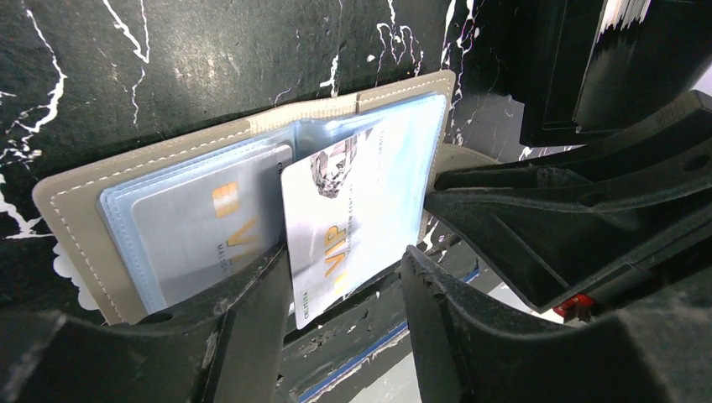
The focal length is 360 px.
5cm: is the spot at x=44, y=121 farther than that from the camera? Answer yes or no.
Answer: yes
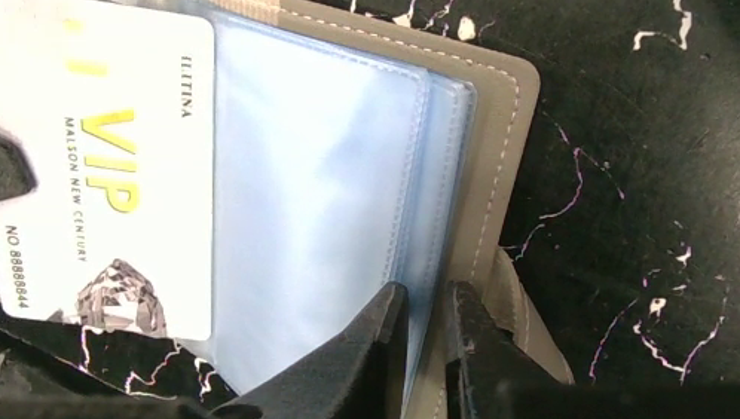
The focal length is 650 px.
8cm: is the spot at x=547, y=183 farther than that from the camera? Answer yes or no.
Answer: yes
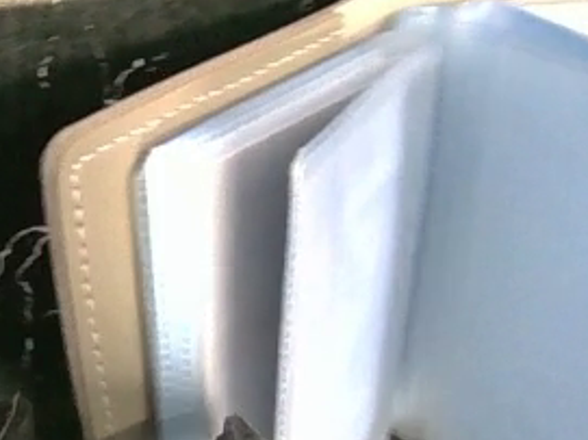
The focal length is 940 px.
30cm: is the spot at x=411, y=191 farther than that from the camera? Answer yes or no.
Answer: no
